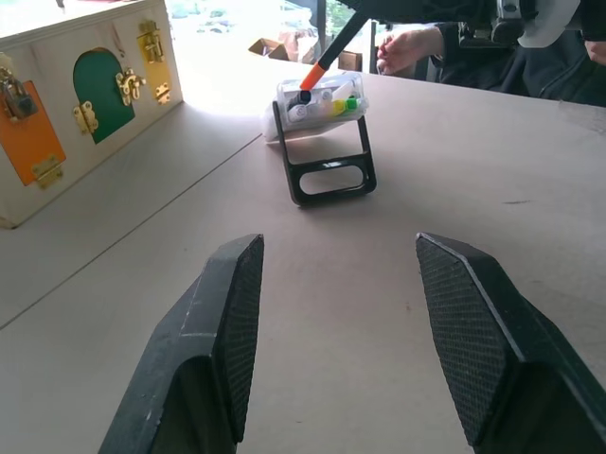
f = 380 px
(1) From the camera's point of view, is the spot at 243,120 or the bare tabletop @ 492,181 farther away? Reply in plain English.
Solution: Of the bare tabletop @ 492,181 and the spot at 243,120, the more remote from the camera is the spot at 243,120.
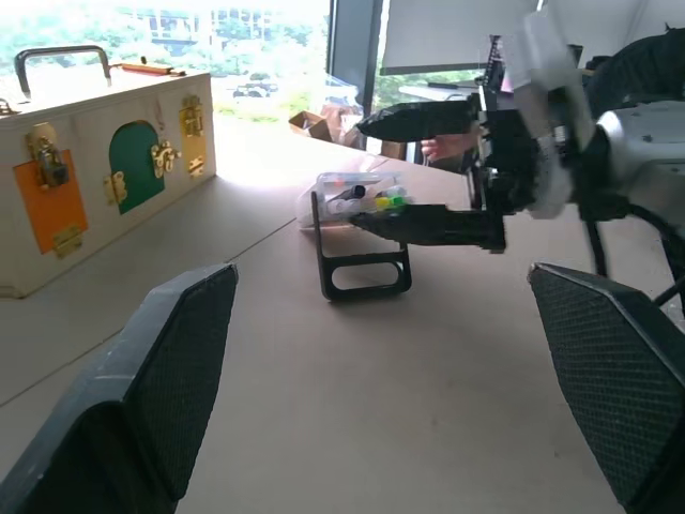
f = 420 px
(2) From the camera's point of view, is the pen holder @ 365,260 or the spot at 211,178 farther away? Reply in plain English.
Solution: Of the spot at 211,178 and the pen holder @ 365,260, the more remote from the camera is the spot at 211,178.
